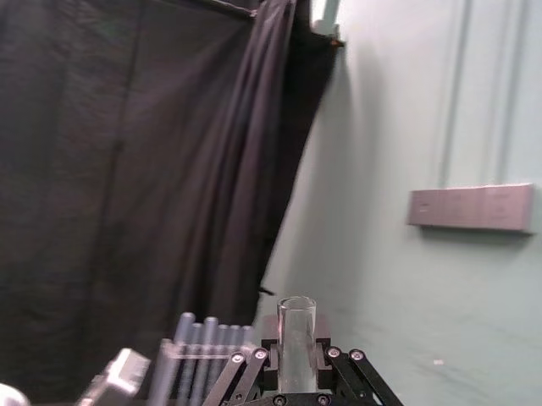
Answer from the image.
is point (430, 316) more distant from the lens than point (217, 134)
(yes/no)

no

What's the distance from my viewpoint to point (32, 277)?

1.011 metres

please estimate depth for point (95, 120)

1.072 metres

is point (358, 223) more distant from the lens than point (326, 76)
(yes/no)

no

Tell me the distance from the viewpoint to point (50, 318).

1.018 metres

How far is point (50, 318) away from point (358, 223)?

0.979 metres

Taking depth into account, what's the distance between point (217, 134) and point (326, 76)?

0.470 metres

